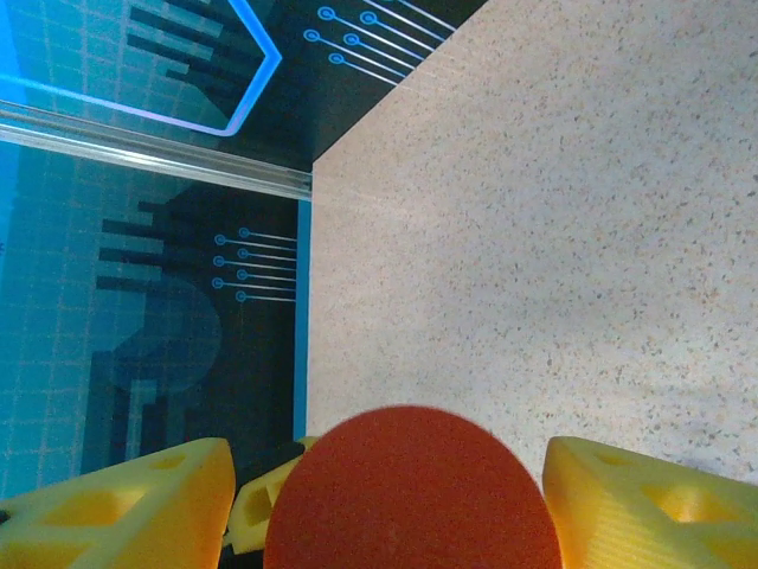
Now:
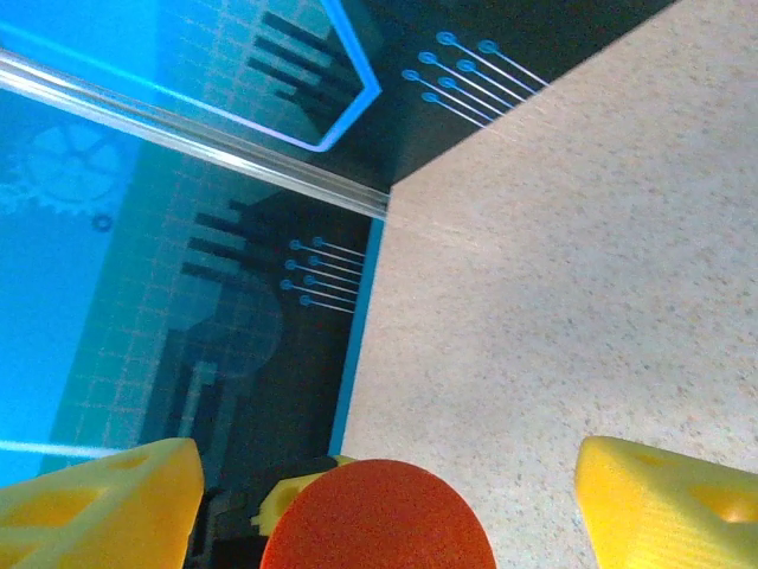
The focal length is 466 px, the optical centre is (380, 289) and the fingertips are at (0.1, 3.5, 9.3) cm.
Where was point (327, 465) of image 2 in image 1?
[293, 452]
